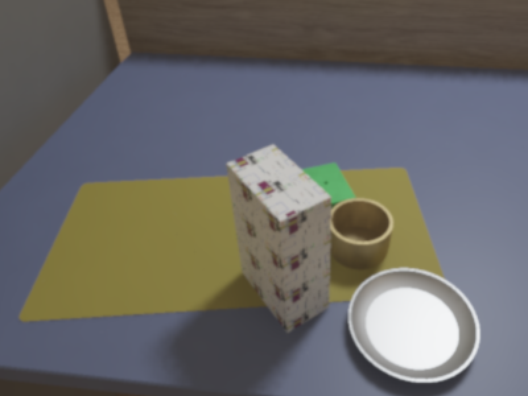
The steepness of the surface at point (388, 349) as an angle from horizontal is 1°.
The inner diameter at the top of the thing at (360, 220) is 7.5 cm.
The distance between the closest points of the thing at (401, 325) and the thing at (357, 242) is 2.1 cm.
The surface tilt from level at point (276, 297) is 90°.
